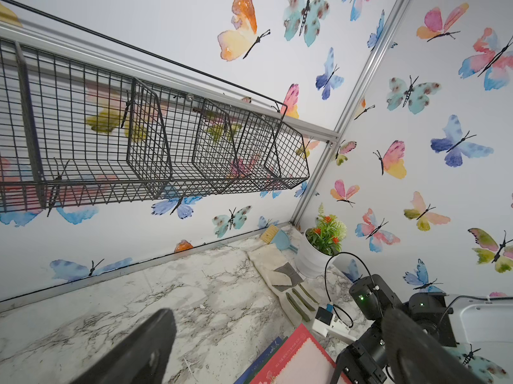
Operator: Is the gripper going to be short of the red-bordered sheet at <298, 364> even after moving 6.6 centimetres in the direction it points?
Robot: yes
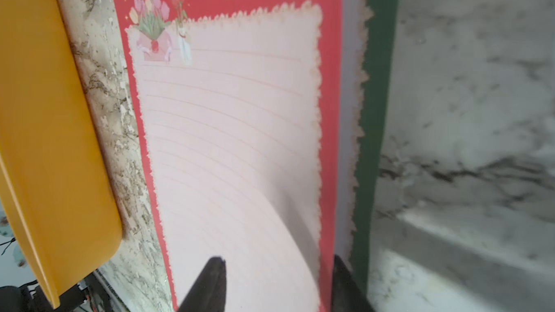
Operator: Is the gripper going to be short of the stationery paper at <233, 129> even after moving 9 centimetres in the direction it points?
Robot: no
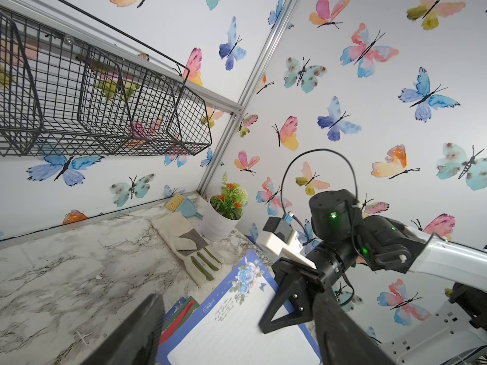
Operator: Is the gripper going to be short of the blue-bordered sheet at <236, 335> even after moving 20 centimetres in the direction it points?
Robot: no
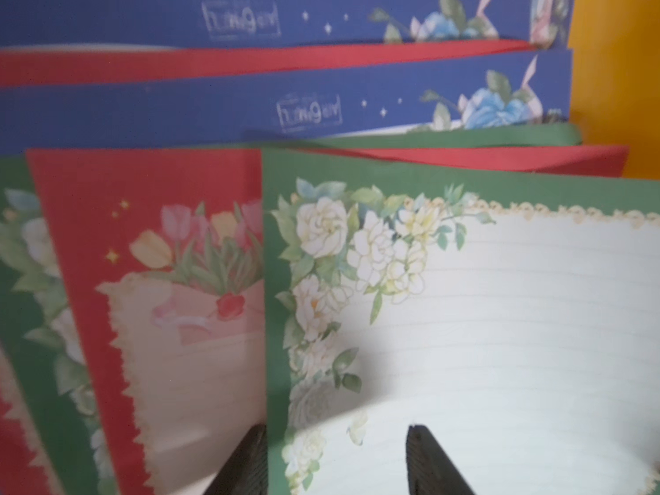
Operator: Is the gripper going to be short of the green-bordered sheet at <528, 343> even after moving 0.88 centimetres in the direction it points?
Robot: yes
